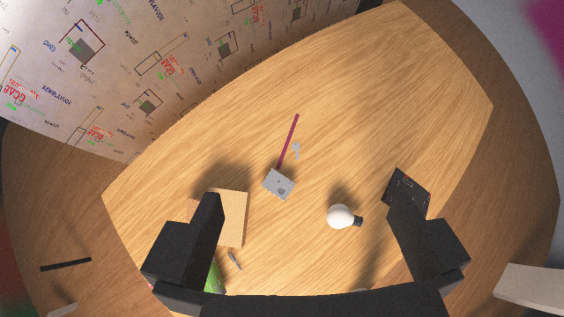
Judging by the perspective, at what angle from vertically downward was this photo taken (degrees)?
~12 degrees

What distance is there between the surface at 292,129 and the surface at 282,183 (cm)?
~14.0 centimeters

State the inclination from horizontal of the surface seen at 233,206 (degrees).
~0 degrees

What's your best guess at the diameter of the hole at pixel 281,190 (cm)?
~1.6 centimeters

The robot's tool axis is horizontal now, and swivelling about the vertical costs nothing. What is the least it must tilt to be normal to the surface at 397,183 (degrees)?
~76 degrees

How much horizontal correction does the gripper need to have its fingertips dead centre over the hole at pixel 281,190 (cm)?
~2.9 centimeters

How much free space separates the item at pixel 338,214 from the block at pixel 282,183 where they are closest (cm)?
~9.5 centimeters

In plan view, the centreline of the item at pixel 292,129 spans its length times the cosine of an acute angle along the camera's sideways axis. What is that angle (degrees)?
~70 degrees

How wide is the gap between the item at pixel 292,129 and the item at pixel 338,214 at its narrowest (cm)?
~14.9 centimeters

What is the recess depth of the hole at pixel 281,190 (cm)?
~0.7 centimeters

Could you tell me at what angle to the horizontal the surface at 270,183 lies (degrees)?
~0 degrees

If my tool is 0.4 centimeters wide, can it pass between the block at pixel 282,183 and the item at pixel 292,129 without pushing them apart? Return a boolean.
True

